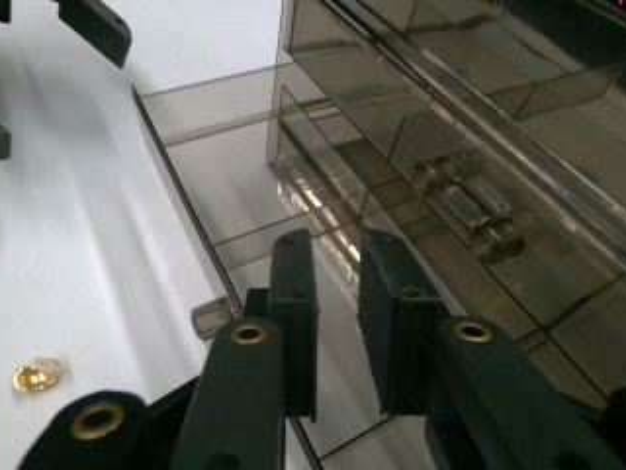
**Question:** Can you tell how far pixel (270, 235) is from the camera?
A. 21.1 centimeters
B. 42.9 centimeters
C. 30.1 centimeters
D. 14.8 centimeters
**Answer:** A. 21.1 centimeters

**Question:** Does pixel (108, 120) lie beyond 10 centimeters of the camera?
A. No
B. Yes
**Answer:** B. Yes

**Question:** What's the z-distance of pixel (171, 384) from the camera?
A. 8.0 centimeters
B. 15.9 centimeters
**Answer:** B. 15.9 centimeters

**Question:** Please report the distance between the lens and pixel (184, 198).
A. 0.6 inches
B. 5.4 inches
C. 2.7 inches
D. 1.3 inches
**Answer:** B. 5.4 inches

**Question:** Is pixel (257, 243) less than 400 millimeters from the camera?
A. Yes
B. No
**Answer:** A. Yes

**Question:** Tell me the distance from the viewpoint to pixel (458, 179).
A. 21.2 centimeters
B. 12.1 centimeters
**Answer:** B. 12.1 centimeters

